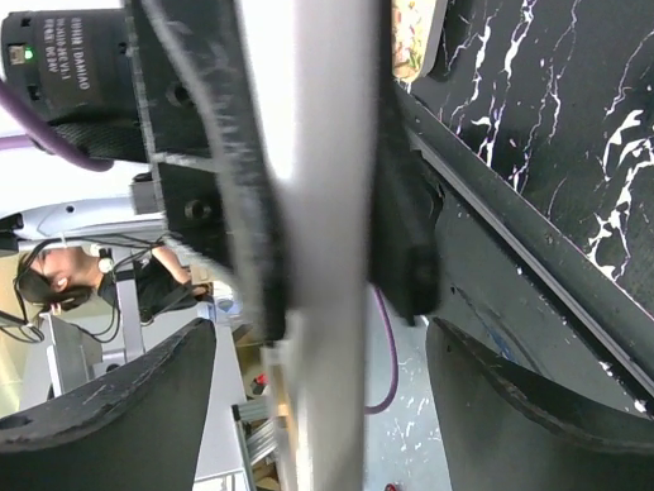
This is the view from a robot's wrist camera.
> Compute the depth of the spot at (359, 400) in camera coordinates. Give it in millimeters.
98
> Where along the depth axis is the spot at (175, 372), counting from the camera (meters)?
0.106
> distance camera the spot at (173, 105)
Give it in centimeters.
12.8
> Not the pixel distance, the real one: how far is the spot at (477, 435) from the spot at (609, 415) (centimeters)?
3.0
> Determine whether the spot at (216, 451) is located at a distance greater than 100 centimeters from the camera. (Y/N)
Y
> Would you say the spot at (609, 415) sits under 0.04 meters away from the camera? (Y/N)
N
